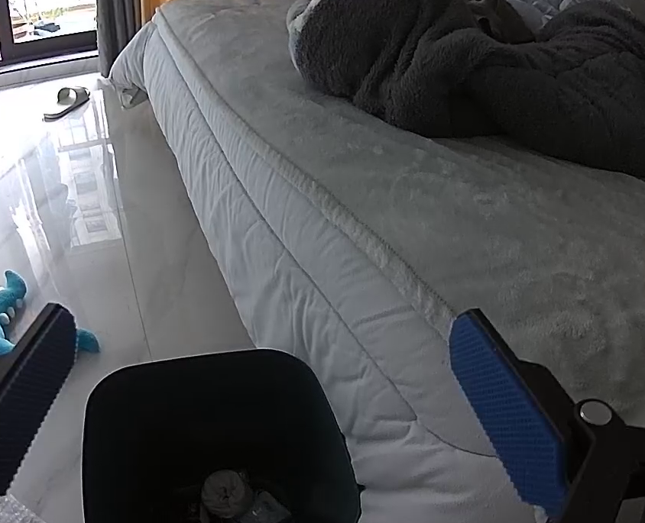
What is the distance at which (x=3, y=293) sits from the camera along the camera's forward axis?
0.768 metres

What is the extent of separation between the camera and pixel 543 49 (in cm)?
54.7

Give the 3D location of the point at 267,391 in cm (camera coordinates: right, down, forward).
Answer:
(-5.4, 13.7, 47.8)

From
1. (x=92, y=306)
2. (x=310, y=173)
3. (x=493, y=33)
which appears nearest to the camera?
(x=310, y=173)

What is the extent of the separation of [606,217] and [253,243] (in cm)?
36.7

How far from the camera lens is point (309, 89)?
0.576 metres

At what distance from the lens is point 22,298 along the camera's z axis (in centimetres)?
80.2

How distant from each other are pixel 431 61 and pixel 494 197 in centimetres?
16.2

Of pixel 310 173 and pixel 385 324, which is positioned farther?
pixel 310 173

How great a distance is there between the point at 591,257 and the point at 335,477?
295 millimetres

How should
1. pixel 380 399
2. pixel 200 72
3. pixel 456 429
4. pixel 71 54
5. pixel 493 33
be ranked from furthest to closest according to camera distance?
pixel 71 54, pixel 200 72, pixel 493 33, pixel 380 399, pixel 456 429

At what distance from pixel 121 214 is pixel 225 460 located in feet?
2.369

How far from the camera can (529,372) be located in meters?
0.090

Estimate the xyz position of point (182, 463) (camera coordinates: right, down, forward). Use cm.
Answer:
(-16.5, 26.0, 53.5)

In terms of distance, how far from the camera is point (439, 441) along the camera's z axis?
27.8 centimetres

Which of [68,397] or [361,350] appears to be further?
[68,397]

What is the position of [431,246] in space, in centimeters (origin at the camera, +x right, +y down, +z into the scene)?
(8.1, -0.9, 34.5)

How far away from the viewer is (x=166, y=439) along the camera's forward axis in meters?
0.487

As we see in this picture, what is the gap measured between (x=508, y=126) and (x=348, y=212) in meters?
0.251

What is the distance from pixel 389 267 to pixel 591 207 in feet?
0.789

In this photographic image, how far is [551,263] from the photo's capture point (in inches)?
12.82

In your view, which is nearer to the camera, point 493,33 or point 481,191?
point 481,191

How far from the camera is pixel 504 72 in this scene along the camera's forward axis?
0.450m
